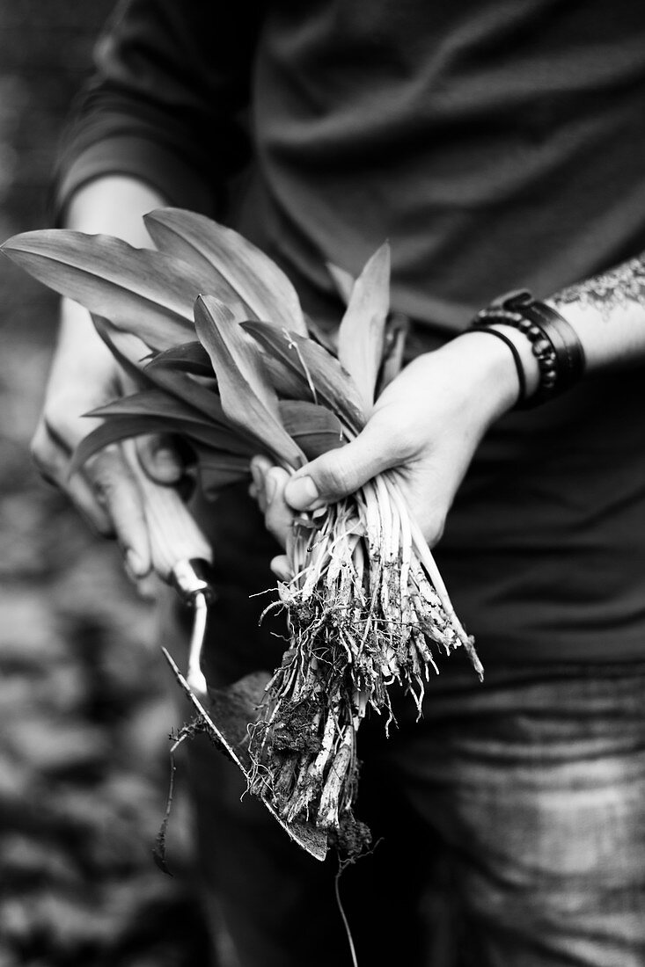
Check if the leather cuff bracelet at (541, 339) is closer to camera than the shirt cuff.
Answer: Yes
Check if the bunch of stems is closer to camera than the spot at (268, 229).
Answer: Yes
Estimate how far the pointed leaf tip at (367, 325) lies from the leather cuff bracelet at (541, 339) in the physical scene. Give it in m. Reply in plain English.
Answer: A string stretched from the leather cuff bracelet at (541, 339) to the pointed leaf tip at (367, 325) would measure 0.096 meters.
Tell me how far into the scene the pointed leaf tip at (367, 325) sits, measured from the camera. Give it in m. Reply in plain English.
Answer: The image puts the pointed leaf tip at (367, 325) at a depth of 0.787 meters.
